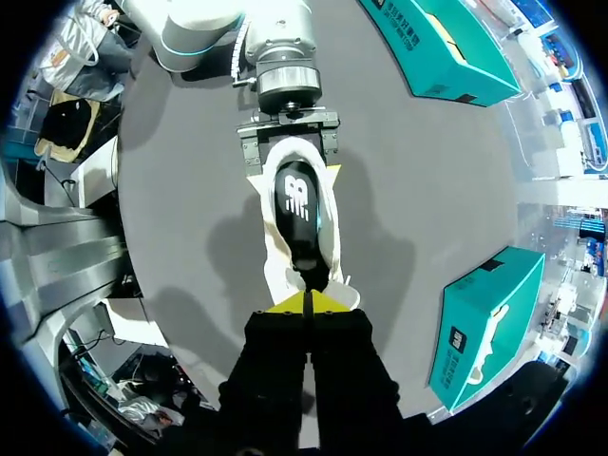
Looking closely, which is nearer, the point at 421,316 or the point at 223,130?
the point at 223,130

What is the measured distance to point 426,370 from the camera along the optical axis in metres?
0.355

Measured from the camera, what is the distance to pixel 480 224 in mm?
336

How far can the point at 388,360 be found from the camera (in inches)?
13.31

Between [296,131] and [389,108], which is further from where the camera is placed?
[389,108]

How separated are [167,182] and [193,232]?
9.9 cm

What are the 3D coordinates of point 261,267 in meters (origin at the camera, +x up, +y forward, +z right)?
(-0.075, 0.302, -0.073)

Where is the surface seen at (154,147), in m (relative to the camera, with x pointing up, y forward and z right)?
(0.130, 0.270, -0.280)

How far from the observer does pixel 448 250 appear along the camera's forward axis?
33.1 cm

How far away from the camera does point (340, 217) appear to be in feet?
1.010

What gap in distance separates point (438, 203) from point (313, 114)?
27.6cm

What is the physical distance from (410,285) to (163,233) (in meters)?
0.455

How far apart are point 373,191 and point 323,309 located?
0.253 meters

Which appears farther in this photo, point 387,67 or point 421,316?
point 421,316

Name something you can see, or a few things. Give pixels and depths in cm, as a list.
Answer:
- black insole (299, 204): 26.2 cm

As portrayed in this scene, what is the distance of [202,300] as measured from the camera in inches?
11.69

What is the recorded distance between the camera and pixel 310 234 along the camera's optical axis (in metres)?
0.266

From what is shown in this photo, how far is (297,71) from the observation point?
0.499ft
